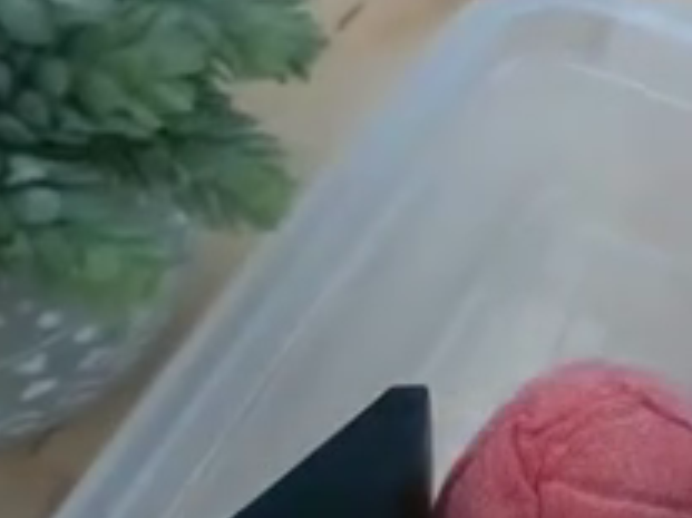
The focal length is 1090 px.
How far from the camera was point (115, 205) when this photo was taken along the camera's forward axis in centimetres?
15.8

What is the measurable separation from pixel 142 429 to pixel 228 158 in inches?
1.69

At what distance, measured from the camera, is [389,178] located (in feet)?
0.648

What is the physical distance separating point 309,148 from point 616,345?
0.292ft

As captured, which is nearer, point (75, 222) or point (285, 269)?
point (75, 222)

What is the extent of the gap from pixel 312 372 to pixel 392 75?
0.089 m

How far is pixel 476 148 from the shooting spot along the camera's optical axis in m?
0.264

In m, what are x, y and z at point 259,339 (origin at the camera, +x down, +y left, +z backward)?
(0.013, 0.014, -0.180)

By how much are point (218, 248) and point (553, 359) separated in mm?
79

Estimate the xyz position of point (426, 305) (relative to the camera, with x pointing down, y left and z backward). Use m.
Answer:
(0.010, -0.018, -0.236)

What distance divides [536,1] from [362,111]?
0.069 m

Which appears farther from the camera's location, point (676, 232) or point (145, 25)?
point (676, 232)

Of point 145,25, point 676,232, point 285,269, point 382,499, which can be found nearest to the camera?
point 382,499

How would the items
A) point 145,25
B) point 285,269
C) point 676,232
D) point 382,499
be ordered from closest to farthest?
1. point 382,499
2. point 145,25
3. point 285,269
4. point 676,232

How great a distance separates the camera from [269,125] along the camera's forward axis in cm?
27.1

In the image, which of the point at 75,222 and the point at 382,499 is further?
the point at 75,222

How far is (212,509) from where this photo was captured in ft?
0.594

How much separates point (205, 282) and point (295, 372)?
0.099ft

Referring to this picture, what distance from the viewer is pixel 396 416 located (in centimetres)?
9.7

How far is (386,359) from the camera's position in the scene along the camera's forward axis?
22.9cm

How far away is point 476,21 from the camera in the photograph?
0.212 meters

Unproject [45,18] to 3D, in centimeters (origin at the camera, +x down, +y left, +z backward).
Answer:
(-2.8, 3.5, -13.0)

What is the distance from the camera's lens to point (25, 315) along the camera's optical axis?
0.173 metres
